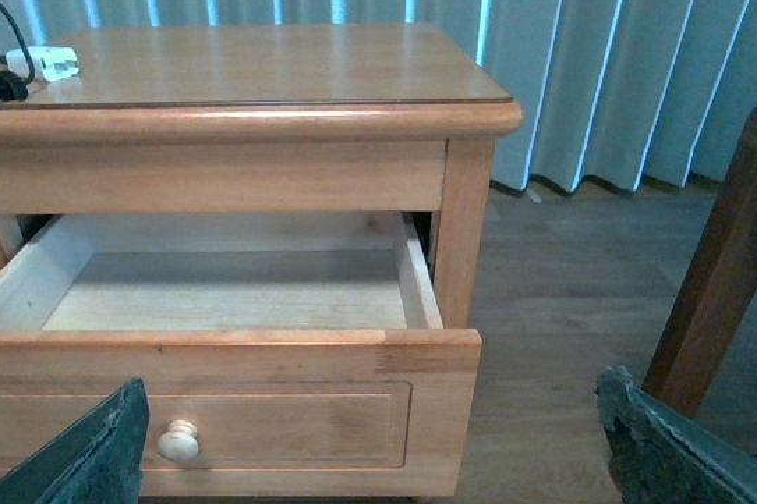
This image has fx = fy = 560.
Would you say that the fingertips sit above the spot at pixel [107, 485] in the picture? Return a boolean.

true

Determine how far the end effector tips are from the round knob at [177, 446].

27 centimetres

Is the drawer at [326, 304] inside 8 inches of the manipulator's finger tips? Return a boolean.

false

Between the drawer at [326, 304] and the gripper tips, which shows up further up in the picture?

the drawer at [326, 304]

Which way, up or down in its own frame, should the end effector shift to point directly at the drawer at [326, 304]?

down

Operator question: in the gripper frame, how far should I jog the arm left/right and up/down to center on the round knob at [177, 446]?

left 9 centimetres, down 19 centimetres

